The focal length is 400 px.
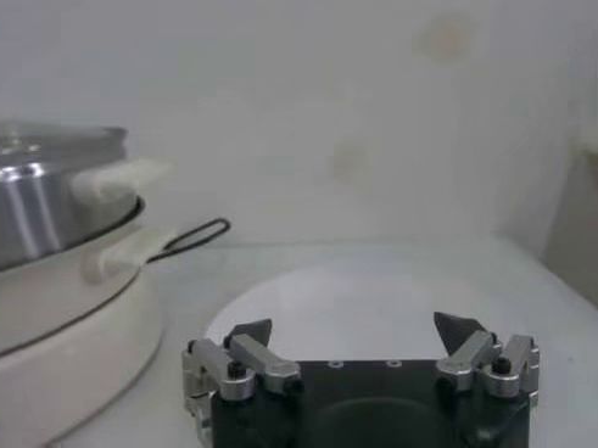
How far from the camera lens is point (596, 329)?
1.306 ft

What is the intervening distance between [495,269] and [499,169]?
19.3cm

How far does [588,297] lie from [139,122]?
87.0cm

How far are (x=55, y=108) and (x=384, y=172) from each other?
1.730 feet

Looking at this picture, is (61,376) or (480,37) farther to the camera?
(480,37)

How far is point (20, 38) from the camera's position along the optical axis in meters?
0.633

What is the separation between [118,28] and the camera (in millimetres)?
614

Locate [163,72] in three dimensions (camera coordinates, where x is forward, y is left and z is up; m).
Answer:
(0.631, 0.203, 0.229)

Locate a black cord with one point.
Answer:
[194,235]

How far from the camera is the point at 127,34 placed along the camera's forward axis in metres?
0.617

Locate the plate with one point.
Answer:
(346, 304)

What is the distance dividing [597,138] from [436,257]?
0.352m

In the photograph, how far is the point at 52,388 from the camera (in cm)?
31.9

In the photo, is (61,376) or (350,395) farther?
(61,376)

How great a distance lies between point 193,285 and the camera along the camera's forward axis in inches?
22.67

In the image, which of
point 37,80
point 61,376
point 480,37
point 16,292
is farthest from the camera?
point 37,80

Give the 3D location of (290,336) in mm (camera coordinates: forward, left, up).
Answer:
(424, 8, -119)

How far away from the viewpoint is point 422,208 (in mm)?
678

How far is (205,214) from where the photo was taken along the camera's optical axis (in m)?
0.694
